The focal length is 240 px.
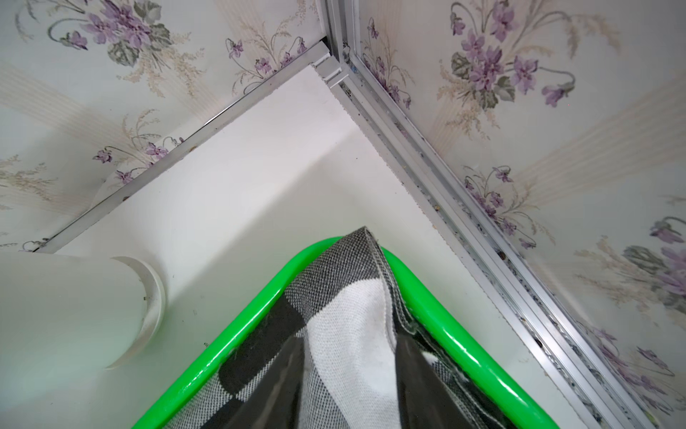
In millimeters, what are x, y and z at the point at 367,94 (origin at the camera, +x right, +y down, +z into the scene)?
(35, -163, 352)

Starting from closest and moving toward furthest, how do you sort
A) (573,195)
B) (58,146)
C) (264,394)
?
(264,394), (573,195), (58,146)

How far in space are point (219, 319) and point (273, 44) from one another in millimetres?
335

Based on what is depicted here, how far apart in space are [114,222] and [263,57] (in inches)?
11.16

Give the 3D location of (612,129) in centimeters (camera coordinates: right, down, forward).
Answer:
(17.4, -5.1, 15.5)

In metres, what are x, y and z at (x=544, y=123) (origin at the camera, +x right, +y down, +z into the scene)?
(0.160, -0.067, 0.192)

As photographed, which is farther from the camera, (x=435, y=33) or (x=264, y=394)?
(x=435, y=33)

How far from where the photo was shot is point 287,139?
0.32 metres

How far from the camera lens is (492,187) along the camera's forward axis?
291 millimetres

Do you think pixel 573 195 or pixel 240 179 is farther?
pixel 240 179

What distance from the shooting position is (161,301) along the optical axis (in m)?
0.28

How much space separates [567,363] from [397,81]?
385 millimetres

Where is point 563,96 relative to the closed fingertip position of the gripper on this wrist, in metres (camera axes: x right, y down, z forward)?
(0.153, -0.127, 0.073)

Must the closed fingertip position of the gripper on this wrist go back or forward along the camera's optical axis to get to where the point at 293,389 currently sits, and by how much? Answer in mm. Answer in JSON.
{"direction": "back", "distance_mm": 24}

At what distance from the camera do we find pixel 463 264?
0.902 feet

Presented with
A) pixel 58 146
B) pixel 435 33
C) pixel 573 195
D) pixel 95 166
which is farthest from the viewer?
pixel 95 166

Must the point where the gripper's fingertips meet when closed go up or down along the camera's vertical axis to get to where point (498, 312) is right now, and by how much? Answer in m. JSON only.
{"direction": "down", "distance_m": 0.052}

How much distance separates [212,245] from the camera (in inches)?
11.78

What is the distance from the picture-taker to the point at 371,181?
29.9 centimetres

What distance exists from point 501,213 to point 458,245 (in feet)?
0.24

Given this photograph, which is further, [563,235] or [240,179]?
[240,179]

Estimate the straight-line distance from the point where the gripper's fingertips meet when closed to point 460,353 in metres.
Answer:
0.10

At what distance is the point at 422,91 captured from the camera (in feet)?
0.98

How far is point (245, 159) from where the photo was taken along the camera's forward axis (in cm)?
31.5

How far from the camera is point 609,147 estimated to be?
0.16 metres

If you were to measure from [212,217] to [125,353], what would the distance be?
17.3 cm

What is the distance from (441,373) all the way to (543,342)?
29.8cm
